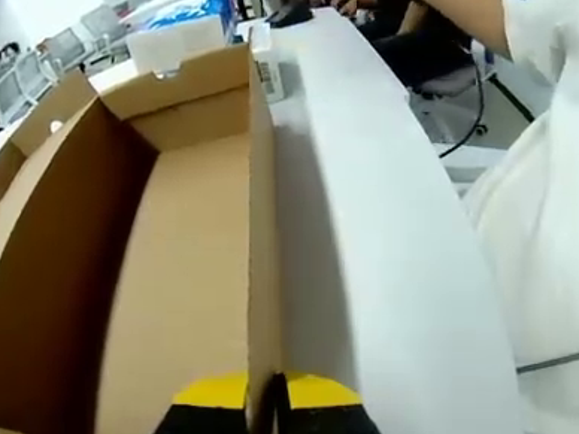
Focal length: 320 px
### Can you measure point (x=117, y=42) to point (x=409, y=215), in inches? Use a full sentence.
The vector from point (x=117, y=42) to point (x=409, y=215) has a length of 152.1 in.

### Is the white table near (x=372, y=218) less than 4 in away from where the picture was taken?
No.

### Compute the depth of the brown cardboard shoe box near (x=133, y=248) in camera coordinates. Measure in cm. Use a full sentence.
The brown cardboard shoe box near (x=133, y=248) has a depth from the camera of 22.9 cm.

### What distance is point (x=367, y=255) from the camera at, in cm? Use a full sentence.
The range from the camera to point (x=367, y=255) is 19.6 cm.

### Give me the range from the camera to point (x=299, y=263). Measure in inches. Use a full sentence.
Point (x=299, y=263) has a depth from the camera of 7.9 in.

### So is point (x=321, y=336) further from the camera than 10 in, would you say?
No.

